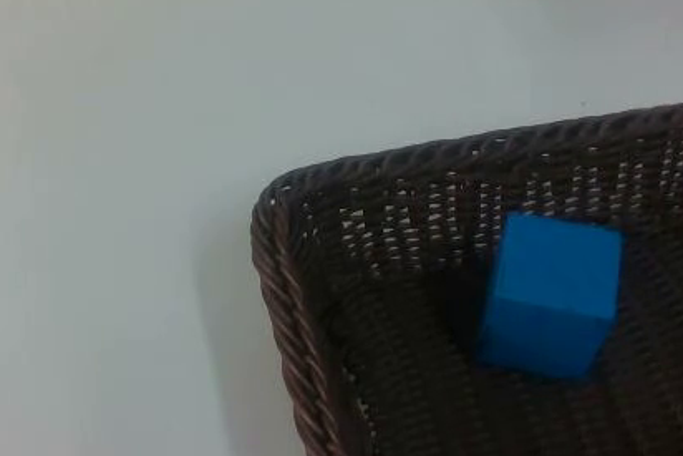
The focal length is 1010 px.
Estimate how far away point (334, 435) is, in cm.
38.5
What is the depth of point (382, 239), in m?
0.479
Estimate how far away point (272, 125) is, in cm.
56.0
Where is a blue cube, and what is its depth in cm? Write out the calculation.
Pixel: (552, 289)
Edge pixels: (537, 374), (568, 223)
Apparent size = sqrt((568 - 537)^2 + (374 - 223)^2) = 154 px
Real size: about 6.9 cm
Depth = focal length * real size / apparent size = 1010 * 6.9 / 154 = 45.3 cm
